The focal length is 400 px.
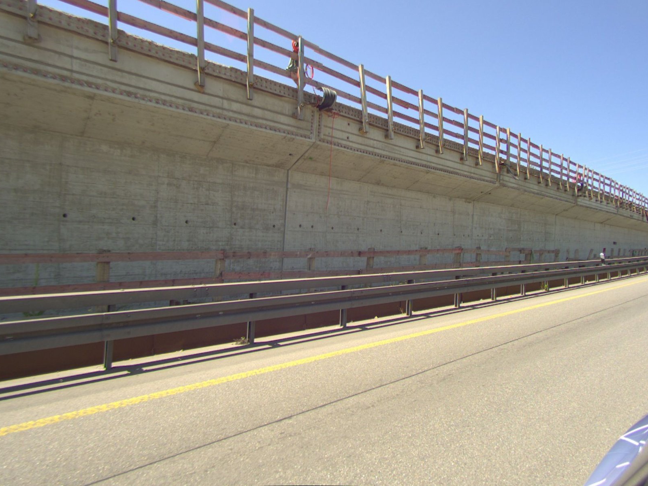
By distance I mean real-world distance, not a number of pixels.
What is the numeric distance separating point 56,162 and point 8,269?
1965 mm

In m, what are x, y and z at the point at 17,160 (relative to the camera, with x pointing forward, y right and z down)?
(6.73, -5.28, -1.37)

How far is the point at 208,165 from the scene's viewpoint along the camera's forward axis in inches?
359

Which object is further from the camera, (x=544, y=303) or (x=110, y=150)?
(x=544, y=303)

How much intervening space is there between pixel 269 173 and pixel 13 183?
5328mm

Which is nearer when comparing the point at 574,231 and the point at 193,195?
the point at 193,195

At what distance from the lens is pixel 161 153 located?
838 cm

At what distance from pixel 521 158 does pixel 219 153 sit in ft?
45.4

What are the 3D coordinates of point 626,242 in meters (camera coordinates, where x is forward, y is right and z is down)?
(36.30, 26.55, -0.05)

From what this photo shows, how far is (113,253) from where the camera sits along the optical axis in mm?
6448

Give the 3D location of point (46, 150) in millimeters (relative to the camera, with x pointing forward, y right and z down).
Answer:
(7011, -4964, -1585)

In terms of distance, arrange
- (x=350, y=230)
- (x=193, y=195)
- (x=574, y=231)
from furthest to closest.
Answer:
(x=574, y=231)
(x=350, y=230)
(x=193, y=195)

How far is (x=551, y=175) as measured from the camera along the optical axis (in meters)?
20.4

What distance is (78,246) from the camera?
7404 millimetres

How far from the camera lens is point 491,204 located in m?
18.4

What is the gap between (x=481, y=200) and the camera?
17771 mm

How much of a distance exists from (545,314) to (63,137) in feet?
33.5

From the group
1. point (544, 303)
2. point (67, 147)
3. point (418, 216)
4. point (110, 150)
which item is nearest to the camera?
point (67, 147)

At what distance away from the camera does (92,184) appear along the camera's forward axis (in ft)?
24.7

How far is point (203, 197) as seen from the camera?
9.05 m

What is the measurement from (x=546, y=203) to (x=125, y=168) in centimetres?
2075

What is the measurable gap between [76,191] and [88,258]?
1.86 metres

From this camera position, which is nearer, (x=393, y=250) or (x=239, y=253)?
(x=239, y=253)
